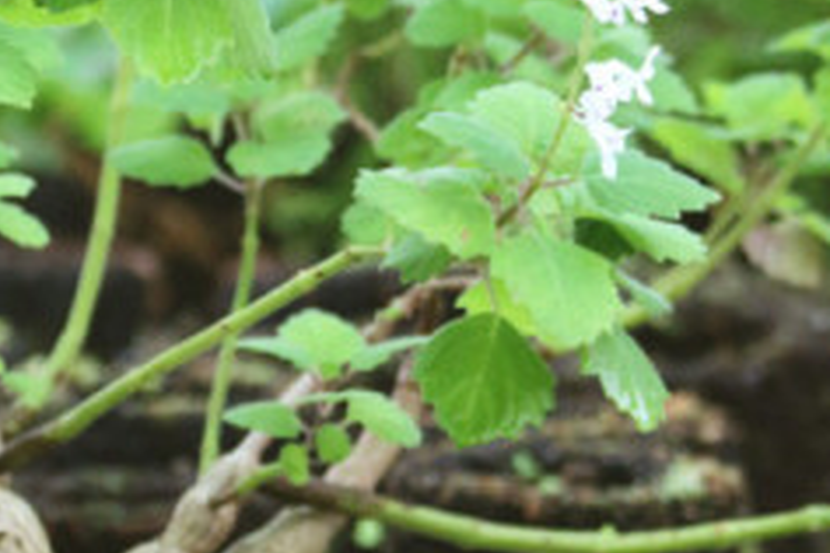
(1) Measure the width of the plant branch at (x=176, y=358) from the image.
Solution: 6 mm
